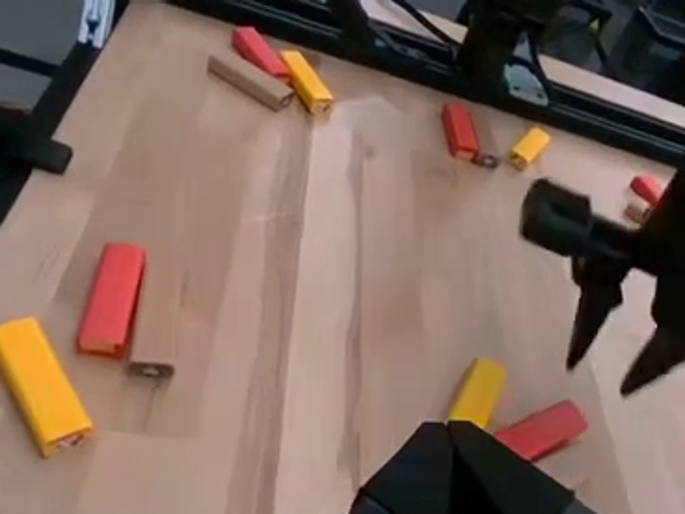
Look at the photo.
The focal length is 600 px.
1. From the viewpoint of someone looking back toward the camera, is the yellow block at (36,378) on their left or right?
right
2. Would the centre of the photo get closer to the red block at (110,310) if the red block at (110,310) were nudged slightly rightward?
yes
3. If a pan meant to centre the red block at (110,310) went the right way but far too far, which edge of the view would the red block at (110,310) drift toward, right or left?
right
